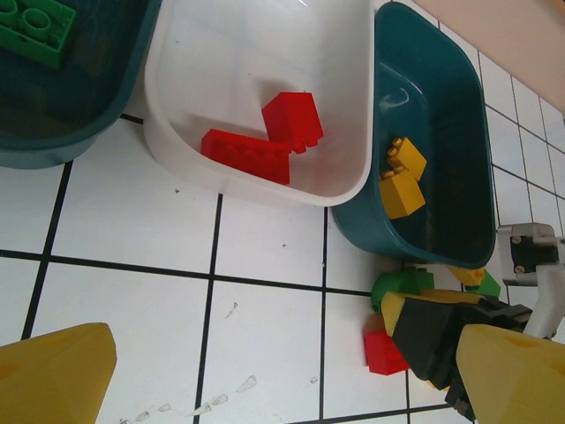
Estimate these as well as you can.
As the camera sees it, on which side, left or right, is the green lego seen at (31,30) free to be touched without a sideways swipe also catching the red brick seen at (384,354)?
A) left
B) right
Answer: A) left
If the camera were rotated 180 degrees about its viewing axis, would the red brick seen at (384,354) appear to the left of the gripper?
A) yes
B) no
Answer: A) yes
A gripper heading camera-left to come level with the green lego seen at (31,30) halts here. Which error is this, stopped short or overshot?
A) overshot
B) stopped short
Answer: B) stopped short
